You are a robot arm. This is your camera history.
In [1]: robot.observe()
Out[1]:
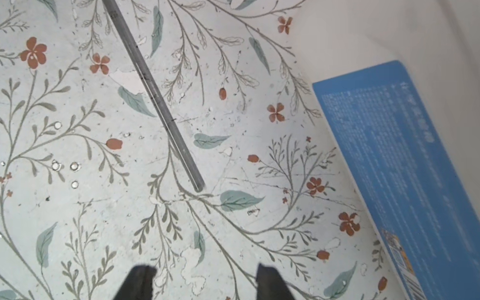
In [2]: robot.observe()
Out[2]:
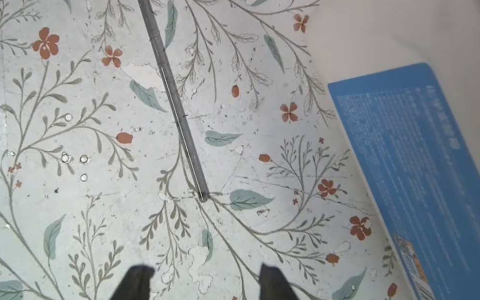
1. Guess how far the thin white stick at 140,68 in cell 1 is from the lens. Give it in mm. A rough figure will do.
224 mm
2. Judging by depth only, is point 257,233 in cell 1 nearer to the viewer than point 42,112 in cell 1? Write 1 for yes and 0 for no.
0
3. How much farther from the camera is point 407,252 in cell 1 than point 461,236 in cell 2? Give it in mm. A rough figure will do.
54 mm
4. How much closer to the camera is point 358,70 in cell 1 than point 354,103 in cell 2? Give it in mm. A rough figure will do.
37 mm
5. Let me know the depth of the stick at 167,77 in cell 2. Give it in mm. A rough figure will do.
224 mm
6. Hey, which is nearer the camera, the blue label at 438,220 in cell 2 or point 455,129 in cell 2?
Point 455,129 in cell 2
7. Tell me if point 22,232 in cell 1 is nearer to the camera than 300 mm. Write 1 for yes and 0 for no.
1
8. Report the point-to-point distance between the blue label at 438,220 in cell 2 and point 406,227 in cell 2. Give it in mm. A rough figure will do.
37 mm
